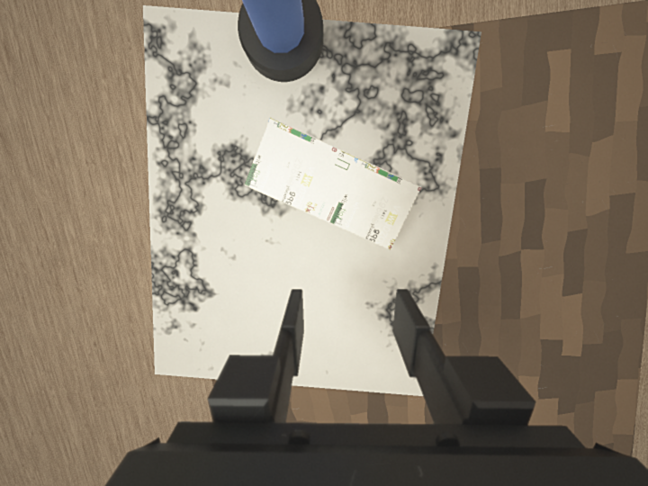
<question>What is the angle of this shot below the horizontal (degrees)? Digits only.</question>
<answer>81</answer>
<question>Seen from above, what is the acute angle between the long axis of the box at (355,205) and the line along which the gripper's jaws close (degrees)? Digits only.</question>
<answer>24</answer>
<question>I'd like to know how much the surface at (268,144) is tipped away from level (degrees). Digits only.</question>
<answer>0</answer>
